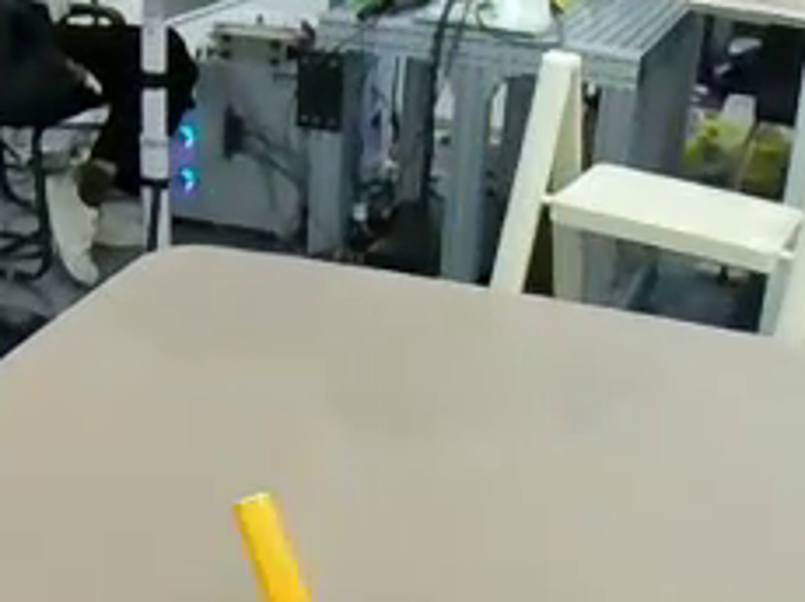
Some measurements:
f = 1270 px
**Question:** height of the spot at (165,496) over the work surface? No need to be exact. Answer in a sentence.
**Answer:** Its height is 0 mm.

